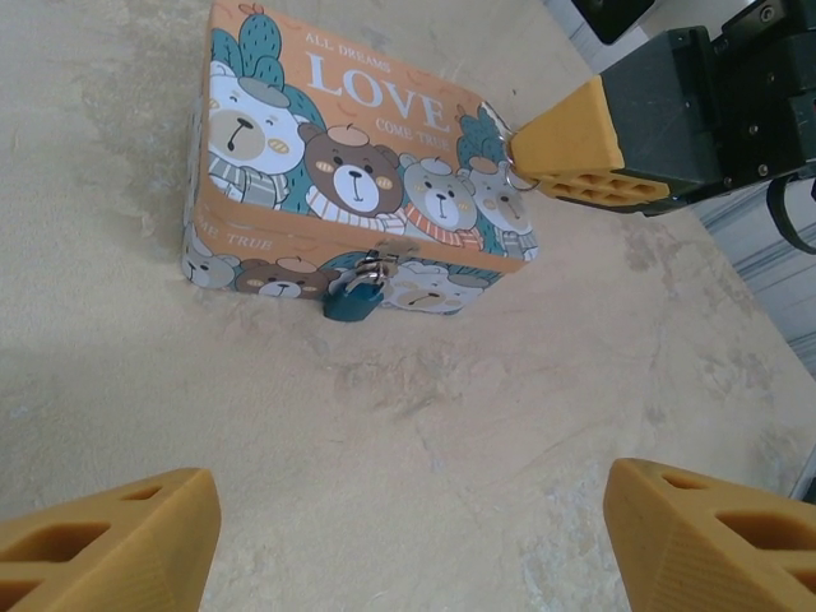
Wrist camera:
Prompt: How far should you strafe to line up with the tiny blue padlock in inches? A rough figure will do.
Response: 1 inch left

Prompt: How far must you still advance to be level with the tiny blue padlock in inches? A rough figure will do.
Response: 6 inches

